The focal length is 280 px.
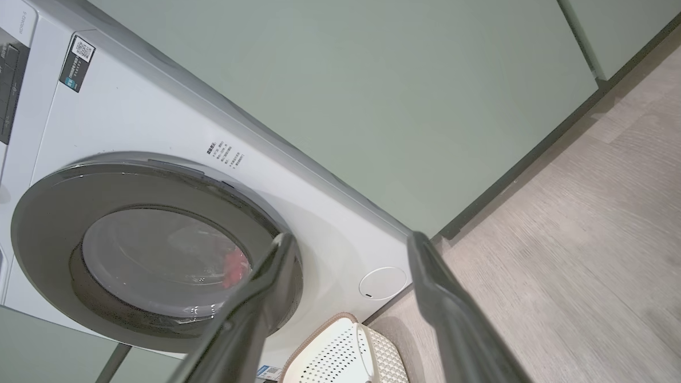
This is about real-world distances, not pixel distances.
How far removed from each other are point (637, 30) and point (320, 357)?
92.2 cm

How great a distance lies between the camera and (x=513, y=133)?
1.697 feet

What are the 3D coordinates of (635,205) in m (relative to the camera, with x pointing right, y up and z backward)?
(0.482, -0.021, -0.423)

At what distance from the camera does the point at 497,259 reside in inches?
22.18

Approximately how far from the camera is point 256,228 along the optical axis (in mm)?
490

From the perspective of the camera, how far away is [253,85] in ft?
1.39

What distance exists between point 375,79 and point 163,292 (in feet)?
2.12

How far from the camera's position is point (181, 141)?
43.4 centimetres

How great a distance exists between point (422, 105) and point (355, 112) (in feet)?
0.36

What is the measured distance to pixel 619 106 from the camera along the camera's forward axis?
53.8 centimetres

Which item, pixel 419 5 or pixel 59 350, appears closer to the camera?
pixel 419 5

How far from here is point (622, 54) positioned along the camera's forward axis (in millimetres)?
472

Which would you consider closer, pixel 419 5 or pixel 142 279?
pixel 419 5

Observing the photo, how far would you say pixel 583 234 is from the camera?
461 mm

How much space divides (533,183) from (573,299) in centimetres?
26.8

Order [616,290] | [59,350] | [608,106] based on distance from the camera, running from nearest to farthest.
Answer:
[616,290], [608,106], [59,350]

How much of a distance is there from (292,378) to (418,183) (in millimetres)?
577

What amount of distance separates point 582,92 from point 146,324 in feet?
3.27

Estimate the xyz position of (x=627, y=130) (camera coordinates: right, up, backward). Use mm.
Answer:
(541, 117, -500)

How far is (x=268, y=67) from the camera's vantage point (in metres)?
0.42

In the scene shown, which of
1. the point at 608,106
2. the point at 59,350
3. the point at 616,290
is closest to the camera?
the point at 616,290

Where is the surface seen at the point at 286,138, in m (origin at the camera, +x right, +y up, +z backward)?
(-0.087, 0.085, -0.467)

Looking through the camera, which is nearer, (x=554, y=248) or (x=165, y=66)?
(x=165, y=66)
